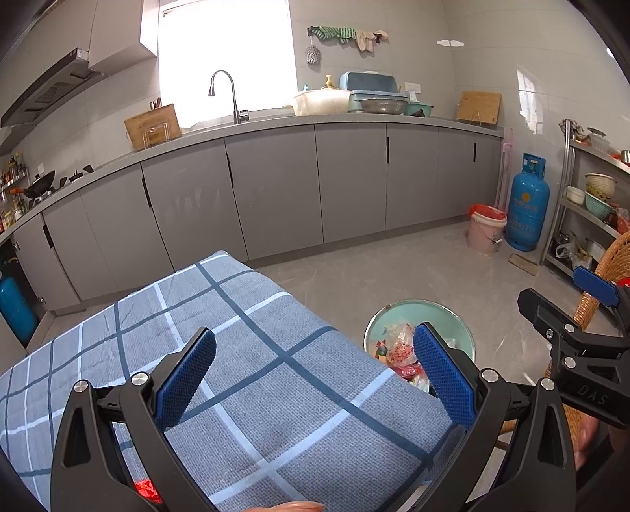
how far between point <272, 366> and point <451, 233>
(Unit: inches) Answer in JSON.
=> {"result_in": 65.2}
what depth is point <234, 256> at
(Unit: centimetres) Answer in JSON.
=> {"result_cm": 125.9}
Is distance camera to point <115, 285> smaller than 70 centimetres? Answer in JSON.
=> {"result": false}
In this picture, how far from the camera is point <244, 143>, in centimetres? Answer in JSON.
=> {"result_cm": 98.8}
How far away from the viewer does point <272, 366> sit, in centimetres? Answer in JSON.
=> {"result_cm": 27.2}
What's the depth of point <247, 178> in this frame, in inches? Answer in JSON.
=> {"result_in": 42.3}
